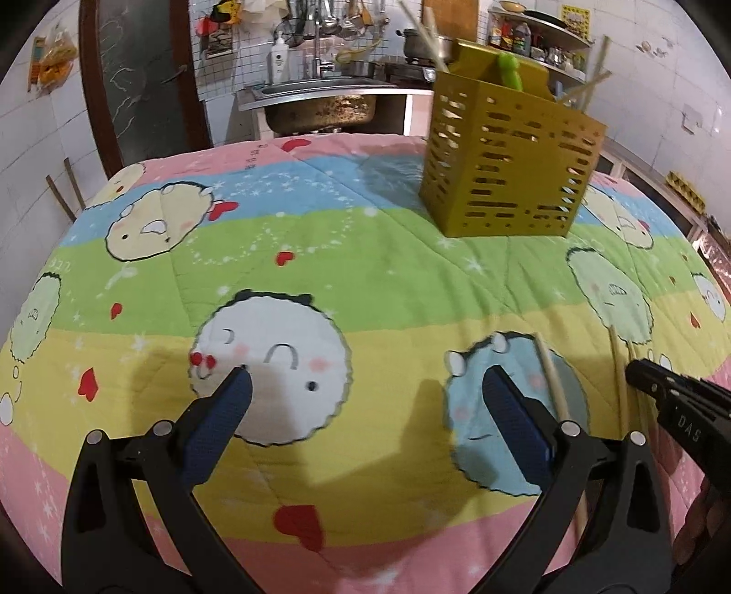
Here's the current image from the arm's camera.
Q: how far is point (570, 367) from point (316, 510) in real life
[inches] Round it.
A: Approx. 7 inches.
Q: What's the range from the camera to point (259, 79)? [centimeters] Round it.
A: Approx. 102 centimeters.
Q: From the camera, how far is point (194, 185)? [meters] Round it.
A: Approx. 0.27 meters.
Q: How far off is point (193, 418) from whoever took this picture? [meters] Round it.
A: Approx. 0.07 meters.
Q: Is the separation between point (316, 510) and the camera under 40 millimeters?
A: No.
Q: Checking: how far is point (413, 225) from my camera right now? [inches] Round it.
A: Approx. 9 inches.
